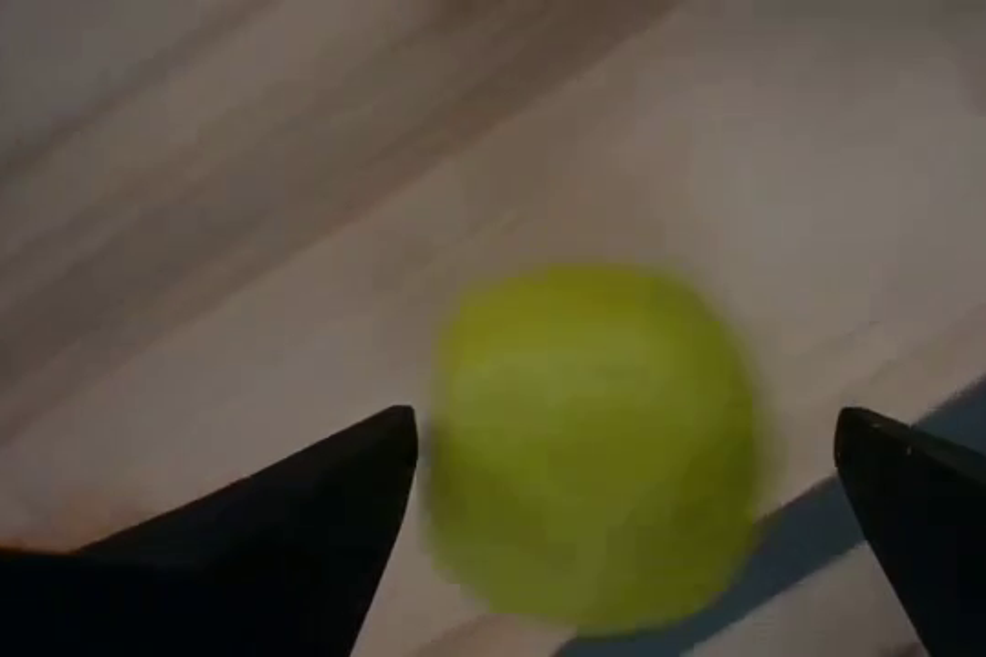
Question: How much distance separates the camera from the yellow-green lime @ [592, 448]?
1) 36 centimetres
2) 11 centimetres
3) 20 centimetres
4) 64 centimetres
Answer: 2

